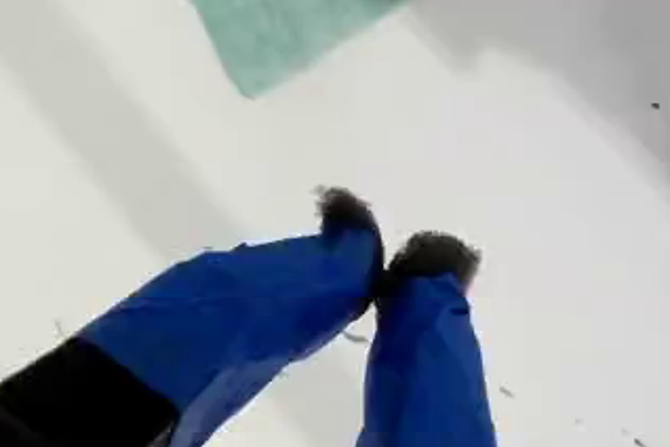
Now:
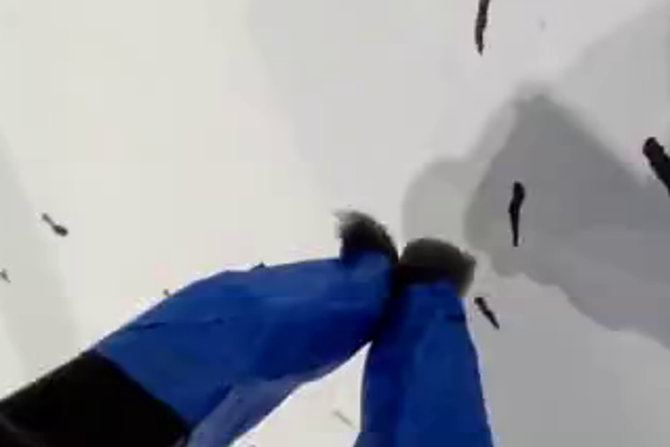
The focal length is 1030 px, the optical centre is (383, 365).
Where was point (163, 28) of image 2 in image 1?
[505, 150]
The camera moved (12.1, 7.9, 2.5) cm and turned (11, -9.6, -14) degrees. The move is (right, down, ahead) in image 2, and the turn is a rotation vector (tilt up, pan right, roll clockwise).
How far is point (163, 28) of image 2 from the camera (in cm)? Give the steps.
Match in image 1: (505, 150)
Lens distortion: small
Corrected for the turn = (505, 150) rotated by (-11, 9.6, 14) degrees = (706, 403)
Disparity in x = 706 - 163 = 543 px
Pixels from centre = 706 - 383 = 323 px
Depth = (focal length * move right - pixels from centre * move ahead) / disparity = (1030 * 12.1 - 323 * 2.5) / 543 = (12463 - 807.5) / 543 = 11655.5 / 543 = 21.5 cm
